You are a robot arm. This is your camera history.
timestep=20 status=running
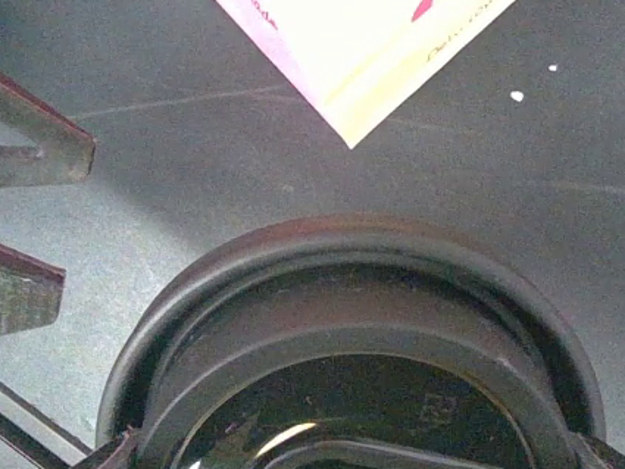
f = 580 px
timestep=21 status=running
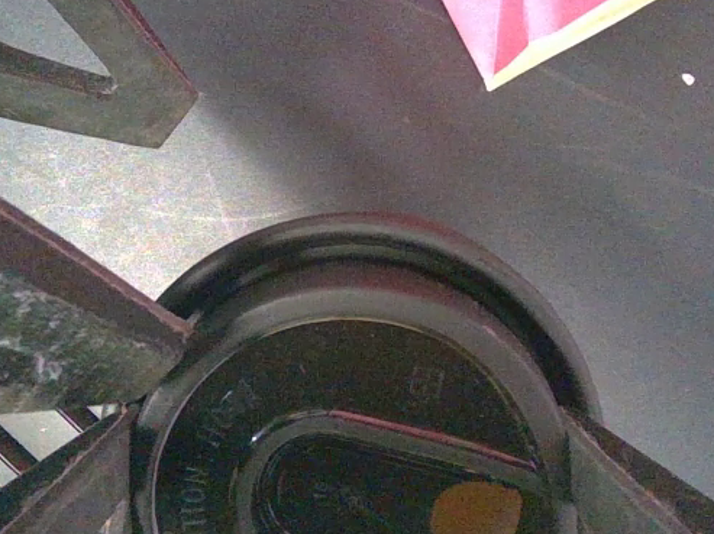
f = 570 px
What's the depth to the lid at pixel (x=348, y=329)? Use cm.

8.2cm or so.

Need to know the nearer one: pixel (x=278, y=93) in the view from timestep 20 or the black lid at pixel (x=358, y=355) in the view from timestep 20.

Going with the black lid at pixel (x=358, y=355) in the view from timestep 20.

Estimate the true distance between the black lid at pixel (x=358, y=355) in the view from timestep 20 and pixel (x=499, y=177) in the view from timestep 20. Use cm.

Estimated: 16.6cm.

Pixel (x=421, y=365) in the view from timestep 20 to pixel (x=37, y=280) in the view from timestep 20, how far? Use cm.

Close to 9.6cm.

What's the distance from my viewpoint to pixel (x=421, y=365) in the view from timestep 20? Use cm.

That's 8.1cm.

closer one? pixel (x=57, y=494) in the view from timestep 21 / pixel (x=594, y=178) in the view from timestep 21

Pixel (x=57, y=494) in the view from timestep 21 is nearer.

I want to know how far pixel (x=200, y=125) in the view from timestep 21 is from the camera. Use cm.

It's roughly 19.4cm from the lens.

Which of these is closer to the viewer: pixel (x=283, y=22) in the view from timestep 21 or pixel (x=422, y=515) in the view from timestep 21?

Pixel (x=422, y=515) in the view from timestep 21, by the look of it.

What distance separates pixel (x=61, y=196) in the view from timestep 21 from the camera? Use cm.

Pixel (x=61, y=196) in the view from timestep 21 sits about 19.5cm away.

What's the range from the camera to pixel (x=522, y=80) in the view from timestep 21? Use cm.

Somewhere near 19.5cm.

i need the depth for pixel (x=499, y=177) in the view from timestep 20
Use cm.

It's 22.8cm away.

